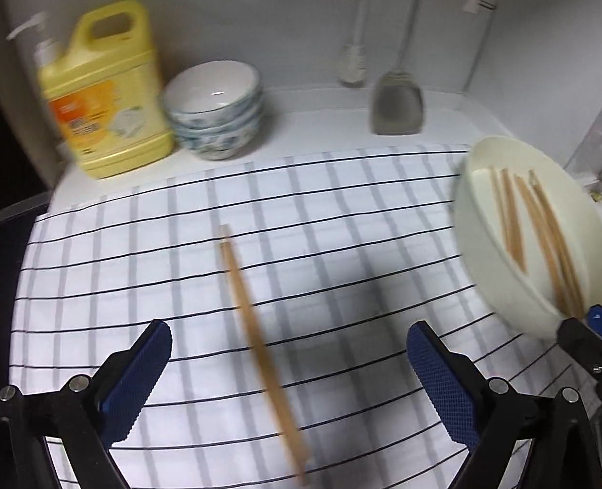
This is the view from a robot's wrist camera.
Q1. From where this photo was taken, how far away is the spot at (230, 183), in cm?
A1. 32cm

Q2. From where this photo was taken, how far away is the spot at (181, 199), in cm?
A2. 31cm

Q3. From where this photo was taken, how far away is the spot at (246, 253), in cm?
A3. 29cm

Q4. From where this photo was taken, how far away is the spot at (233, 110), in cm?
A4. 28cm

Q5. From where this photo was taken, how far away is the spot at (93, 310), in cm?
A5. 24cm

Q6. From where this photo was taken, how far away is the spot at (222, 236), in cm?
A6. 29cm

